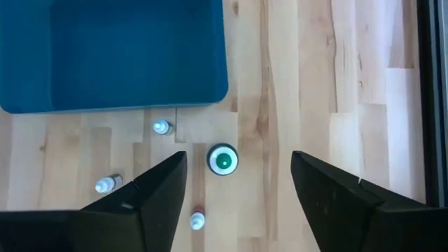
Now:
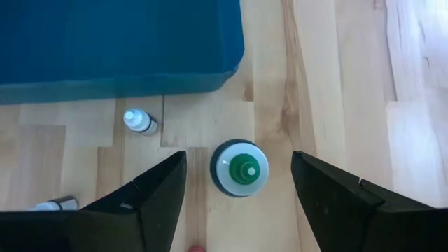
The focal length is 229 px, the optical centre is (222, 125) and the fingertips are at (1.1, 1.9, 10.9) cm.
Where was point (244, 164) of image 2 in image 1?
[223, 159]
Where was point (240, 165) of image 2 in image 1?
[221, 159]
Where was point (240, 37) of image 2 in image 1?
[225, 78]
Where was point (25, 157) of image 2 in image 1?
[86, 148]
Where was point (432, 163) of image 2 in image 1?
[356, 155]
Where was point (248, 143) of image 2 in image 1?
[227, 148]
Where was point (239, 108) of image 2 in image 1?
[227, 117]
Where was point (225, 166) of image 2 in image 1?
[214, 159]
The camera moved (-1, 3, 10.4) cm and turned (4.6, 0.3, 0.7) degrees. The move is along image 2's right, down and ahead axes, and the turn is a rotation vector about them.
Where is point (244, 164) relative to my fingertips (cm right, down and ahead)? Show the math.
Same point in image 1: (223, 159)
Lens distortion: small
Corrected for the turn = (223, 159) rotated by (-4.6, -0.3, -0.7) degrees = (222, 178)
Disparity in x = 222 − 244 = -22 px
Pixels from centre = 222 − 222 = 0 px
Depth = (focal length × move right − pixels from centre × move ahead) / disparity = (229 × (-1) − 0 × 10.4) / (-22) = (-229 − 0) / (-22) = -229 / (-22) = 10.4 cm
Right of the camera = (x − centre x) × depth / focal length = (244 − 222) × 10.4 / 229 = 1.0 cm
Down from the camera = (y − centre y) × depth / focal length = (164 − 125) × 10.4 / 229 = 1.8 cm
From the fingertips = (right, down, depth) − fingertips = (1.0, 1.8, 10.4) − (1.1, 1.9, 10.9) = (-0.1, -0.1, -0.5) cm
Is that point where the fingertips would close? yes
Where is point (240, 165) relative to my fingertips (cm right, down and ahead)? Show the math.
Same point in image 1: (221, 159)
Lens distortion: small
Corrected for the turn = (221, 159) rotated by (-4.6, -0.3, -0.7) degrees = (220, 178)
Disparity in x = 220 − 240 = -20 px
Pixels from centre = 220 − 222 = -2 px
Depth = (focal length × move right − pixels from centre × move ahead) / disparity = (229 × (-1) − (-2) × 10.4) / (-20) = (-229 − (-20.8)) / (-20) = -208.2 / (-20) = 10.4 cm
Right of the camera = (x − centre x) × depth / focal length = (240 − 222) × 10.4 / 229 = 0.8 cm
Down from the camera = (y − centre y) × depth / focal length = (165 − 125) × 10.4 / 229 = 1.8 cm
From the fingertips = (right, down, depth) − fingertips = (0.8, 1.8, 10.4) − (1.1, 1.9, 10.9) = (-0.3, -0.1, -0.5) cm
Is that point where the fingertips would close? yes
